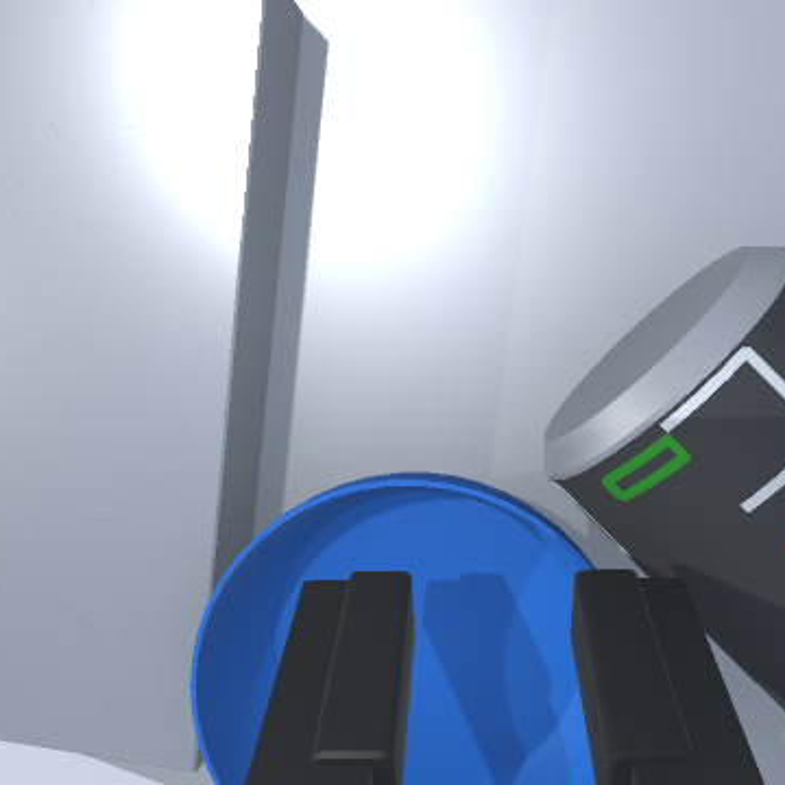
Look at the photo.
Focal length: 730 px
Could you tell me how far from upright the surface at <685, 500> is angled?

Around 61°.

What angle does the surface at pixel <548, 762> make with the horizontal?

Around 60°.

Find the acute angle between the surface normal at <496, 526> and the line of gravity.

Around 1°.

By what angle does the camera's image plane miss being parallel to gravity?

Around 79°.

